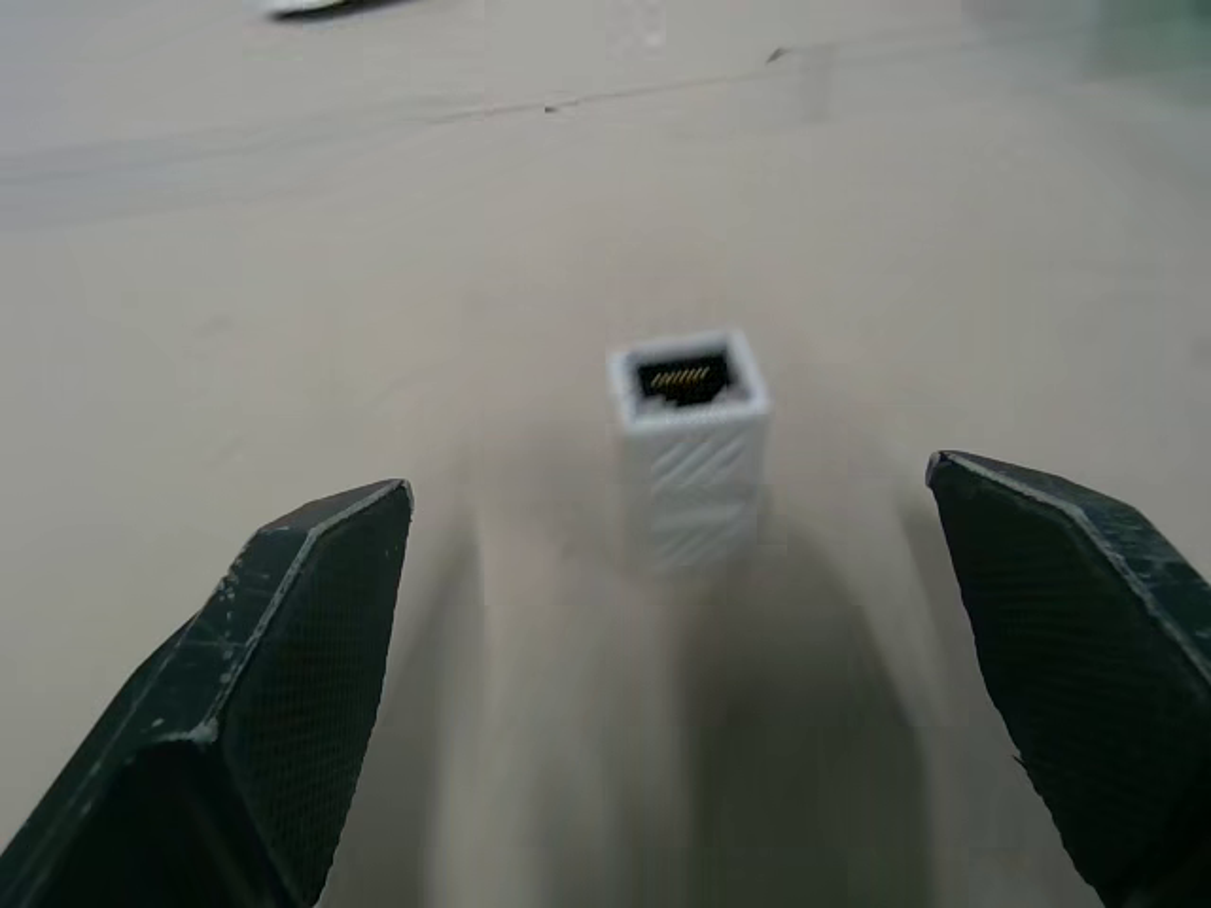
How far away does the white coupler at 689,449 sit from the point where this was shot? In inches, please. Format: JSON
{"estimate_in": 4.0}
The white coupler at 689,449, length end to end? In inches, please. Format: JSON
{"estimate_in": 1.3}
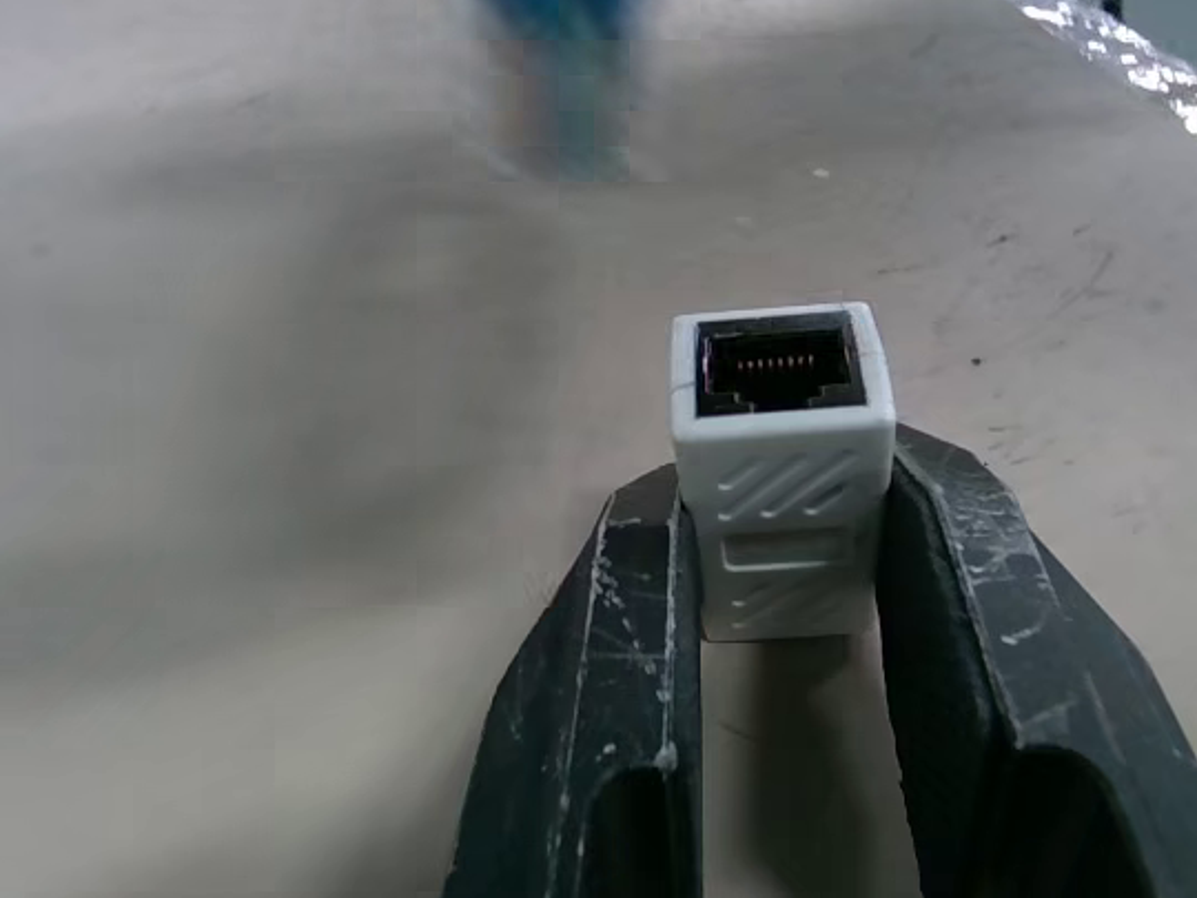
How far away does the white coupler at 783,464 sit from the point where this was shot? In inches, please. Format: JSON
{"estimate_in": 3.1}
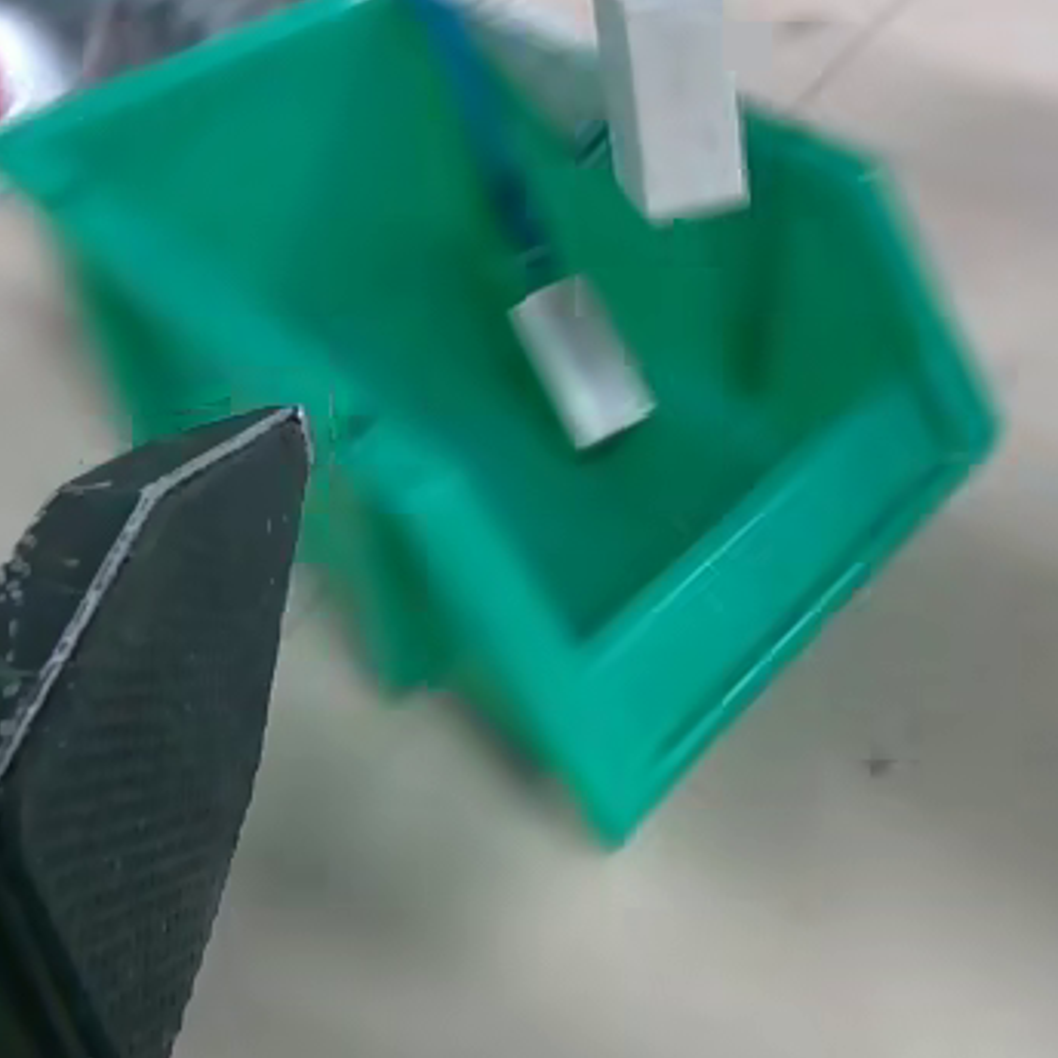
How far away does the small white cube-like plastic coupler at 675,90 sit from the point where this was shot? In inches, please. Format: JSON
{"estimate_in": 7.1}
